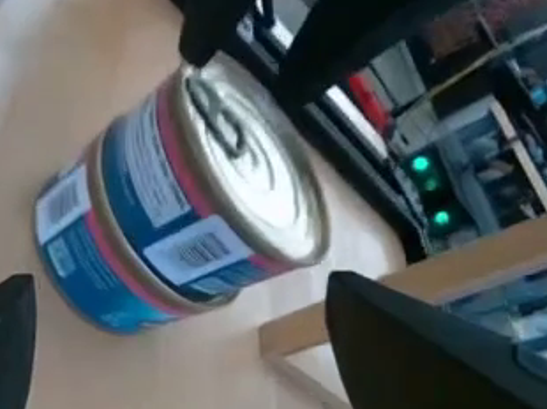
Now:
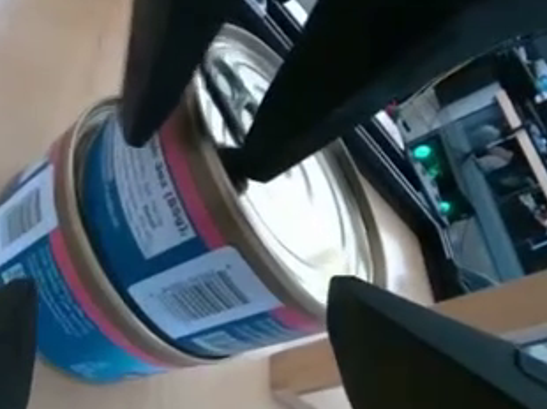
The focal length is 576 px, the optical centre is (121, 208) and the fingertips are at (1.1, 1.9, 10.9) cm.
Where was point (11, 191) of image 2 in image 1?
[51, 187]
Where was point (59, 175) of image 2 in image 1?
[90, 170]
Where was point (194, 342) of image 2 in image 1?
[194, 290]
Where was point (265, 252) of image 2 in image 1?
[241, 218]
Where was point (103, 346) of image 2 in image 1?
[125, 297]
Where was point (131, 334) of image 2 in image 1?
[146, 284]
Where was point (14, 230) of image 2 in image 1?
[56, 214]
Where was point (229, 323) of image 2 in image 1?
[217, 270]
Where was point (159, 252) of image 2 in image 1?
[165, 222]
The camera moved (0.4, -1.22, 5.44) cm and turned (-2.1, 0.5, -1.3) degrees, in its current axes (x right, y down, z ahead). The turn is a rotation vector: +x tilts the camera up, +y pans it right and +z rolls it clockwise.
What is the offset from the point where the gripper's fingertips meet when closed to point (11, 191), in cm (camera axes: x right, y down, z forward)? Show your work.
In image 1: (51, 187)
Lens distortion: small
Corrected for the turn = (51, 187) rotated by (2.1, -0.5, 1.3) degrees = (46, 164)
Disparity in x = 46 − 11 = 35 px
Pixels from centre = 46 − 121 = -75 px
Depth = (focal length × move right − pixels from centre × move ahead) / disparity = (576 × 0.4 − (-75) × 5.44) / 35 = (230.4 − (-408)) / 35 = 638.4 / 35 = 18.2 cm
Right of the camera = (x − centre x) × depth / focal length = (11 − 121) × 18.2 / 576 = -3.5 cm
Down from the camera = (y − centre y) × depth / focal length = (191 − 208) × 18.2 / 576 = -0.5 cm
From the fingertips = (right, down, depth) − fingertips = (-3.5, -0.5, 18.2) − (1.1, 1.9, 10.9) = (-4.6, -2.4, 7.3) cm
Between the fingers? no
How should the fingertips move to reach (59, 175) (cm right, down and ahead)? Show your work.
In image 1: (90, 170)
Lens distortion: small
Corrected for the turn = (90, 170) rotated by (2.1, -0.5, 1.3) degrees = (86, 148)
Disparity in x = 86 − 59 = 27 px
Pixels from centre = 86 − 121 = -35 px
Depth = (focal length × move right − pixels from centre × move ahead) / disparity = (576 × 0.4 − (-35) × 5.44) / 27 = (230.4 − (-190.4)) / 27 = 420.8 / 27 = 15.6 cm
Right of the camera = (x − centre x) × depth / focal length = (59 − 121) × 15.6 / 576 = -1.7 cm
Down from the camera = (y − centre y) × depth / focal length = (175 − 208) × 15.6 / 576 = -0.9 cm
From the fingertips = (right, down, depth) − fingertips = (-1.7, -0.9, 15.6) − (1.1, 1.9, 10.9) = (-2.8, -2.8, 4.7) cm
Between the fingers? no
